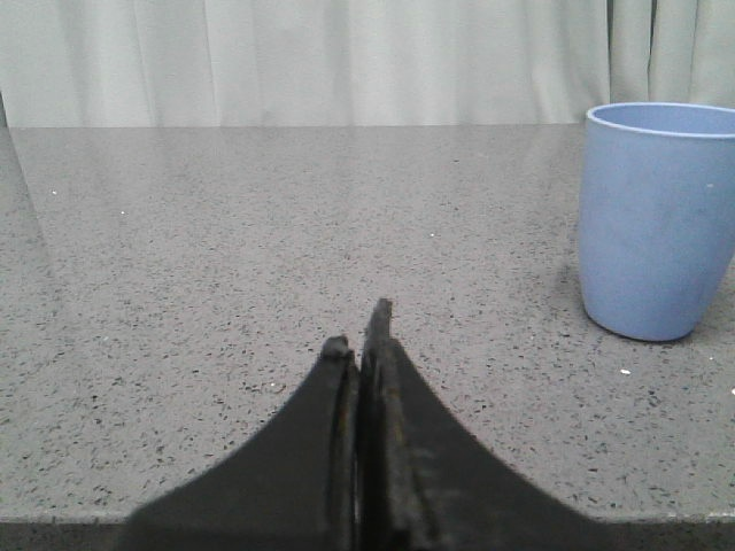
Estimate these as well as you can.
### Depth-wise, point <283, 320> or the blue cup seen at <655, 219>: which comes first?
The blue cup seen at <655, 219> is the nearer one.

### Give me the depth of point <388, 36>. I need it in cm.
Roughly 73 centimeters.

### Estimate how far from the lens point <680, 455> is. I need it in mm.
Estimated at 211 millimeters.

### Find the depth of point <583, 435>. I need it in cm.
Close to 22 centimeters.

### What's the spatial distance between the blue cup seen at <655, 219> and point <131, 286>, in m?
About 0.29 meters.

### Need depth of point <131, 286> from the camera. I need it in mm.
Maybe 345 millimeters.

